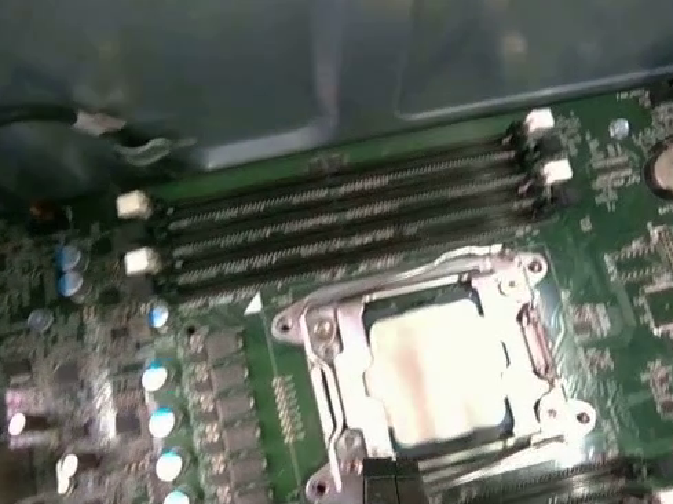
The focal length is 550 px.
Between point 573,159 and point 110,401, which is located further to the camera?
point 573,159

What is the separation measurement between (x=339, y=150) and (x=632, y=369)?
0.441 feet

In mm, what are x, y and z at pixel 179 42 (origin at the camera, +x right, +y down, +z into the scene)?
(-40, -54, 143)

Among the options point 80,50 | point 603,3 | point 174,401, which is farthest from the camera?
point 174,401

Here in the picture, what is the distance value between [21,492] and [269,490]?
7.9cm

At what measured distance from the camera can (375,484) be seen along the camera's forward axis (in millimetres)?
136

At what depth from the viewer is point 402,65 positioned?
0.566ft

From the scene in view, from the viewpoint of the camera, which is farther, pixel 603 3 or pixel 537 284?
pixel 537 284

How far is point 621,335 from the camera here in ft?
0.636

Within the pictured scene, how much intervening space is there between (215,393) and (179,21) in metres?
0.114

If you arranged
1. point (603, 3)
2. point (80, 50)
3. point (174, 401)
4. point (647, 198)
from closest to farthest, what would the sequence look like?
point (80, 50) → point (603, 3) → point (174, 401) → point (647, 198)

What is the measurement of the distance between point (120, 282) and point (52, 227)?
0.107ft

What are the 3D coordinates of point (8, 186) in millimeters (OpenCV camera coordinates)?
(-108, -22, 185)

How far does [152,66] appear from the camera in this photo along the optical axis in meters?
0.149

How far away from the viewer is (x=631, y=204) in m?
0.207

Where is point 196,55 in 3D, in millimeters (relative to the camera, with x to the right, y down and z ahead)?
(-38, -53, 149)

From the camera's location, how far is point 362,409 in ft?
0.590

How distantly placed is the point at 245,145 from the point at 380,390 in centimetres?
10.0

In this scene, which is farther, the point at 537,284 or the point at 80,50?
the point at 537,284

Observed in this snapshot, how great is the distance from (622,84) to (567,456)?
0.147 meters

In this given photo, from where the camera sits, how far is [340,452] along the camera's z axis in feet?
0.587

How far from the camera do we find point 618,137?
214mm

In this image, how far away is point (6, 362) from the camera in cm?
18.7
